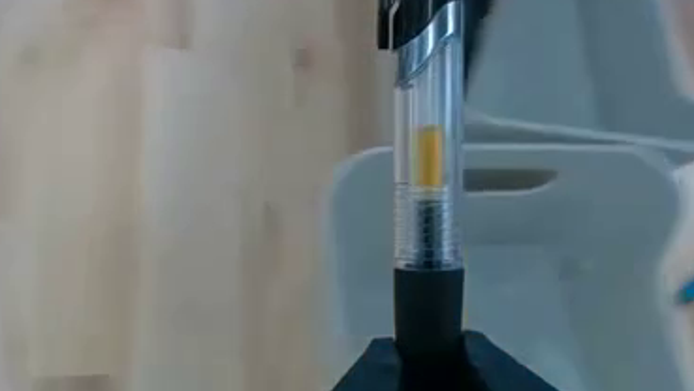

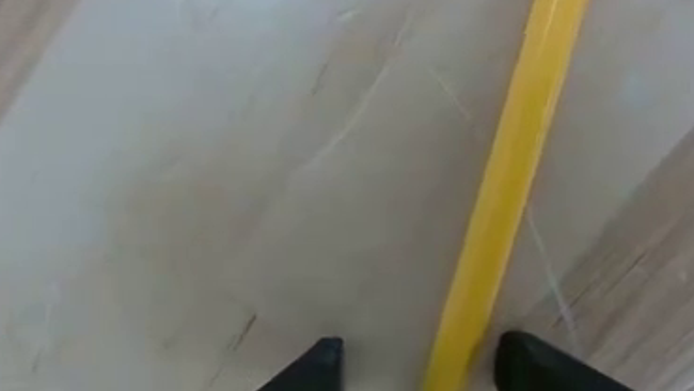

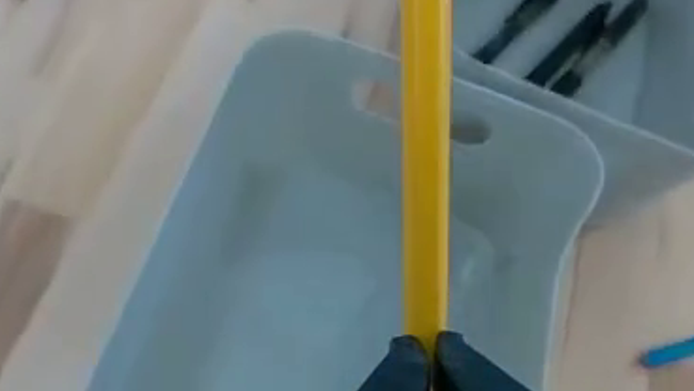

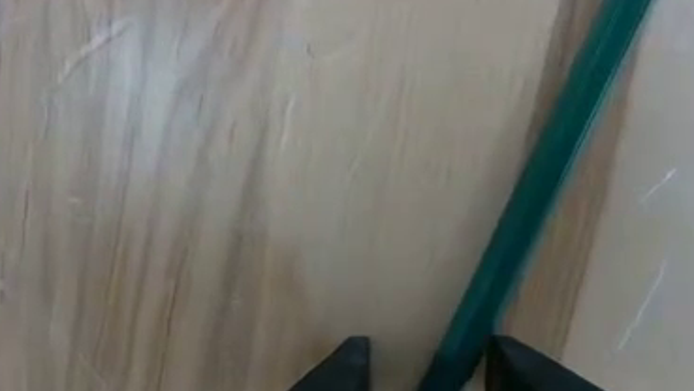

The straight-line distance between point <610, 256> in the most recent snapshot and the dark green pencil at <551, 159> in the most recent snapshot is 2.0 cm.
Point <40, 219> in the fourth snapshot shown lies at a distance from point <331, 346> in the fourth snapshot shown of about 5.2 cm.
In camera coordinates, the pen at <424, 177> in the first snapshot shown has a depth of 9.6 cm.
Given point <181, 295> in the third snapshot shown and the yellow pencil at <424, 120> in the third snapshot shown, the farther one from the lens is point <181, 295> in the third snapshot shown.
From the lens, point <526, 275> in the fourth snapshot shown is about 10.0 cm away.
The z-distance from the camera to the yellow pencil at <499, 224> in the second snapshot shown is 10.0 cm.
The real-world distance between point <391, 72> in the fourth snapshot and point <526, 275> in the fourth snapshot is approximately 4.0 cm.
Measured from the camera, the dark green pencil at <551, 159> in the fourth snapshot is 9.6 cm away.
